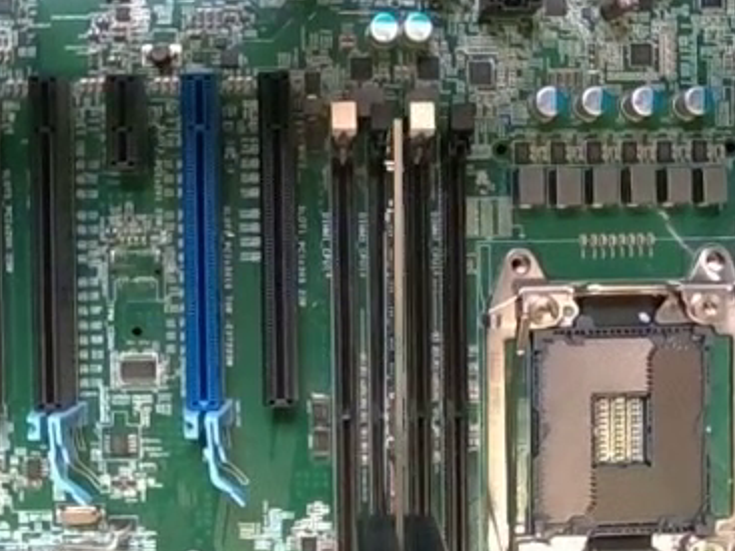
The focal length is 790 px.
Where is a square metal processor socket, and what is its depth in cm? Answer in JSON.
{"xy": [623, 427], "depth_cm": 22.3}
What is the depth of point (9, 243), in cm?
21.7
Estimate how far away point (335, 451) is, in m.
0.22
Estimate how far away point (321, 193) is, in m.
0.22
